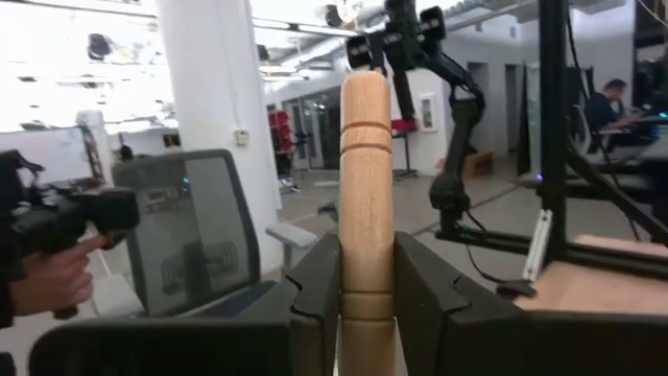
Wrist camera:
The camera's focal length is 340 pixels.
(1) The spot at (556, 55) and the spot at (121, 168): distance (feet)? A rough figure will do.
Solution: 4 feet
(2) Please compute the straight-line distance between the spot at (498, 59) and the spot at (616, 135). In feet, please. A rough figure will do.
Solution: 9 feet
(3) From the viewpoint of this shot, is the spot at (556, 55) under 1.3 feet away?
Solution: no
(4) I want to know how far the spot at (498, 59) is from the camera. In feet, please. A rough figure will do.
Solution: 19 feet
(5) i need the depth for the spot at (121, 168)
In feet, please. A rough figure will do.
Solution: 4 feet
(6) distance from camera to the spot at (499, 108) (feet)? A rough figure will do.
Solution: 19 feet
(7) Say the depth of the spot at (616, 135). In feet, please. A rough figure will do.
Solution: 12 feet
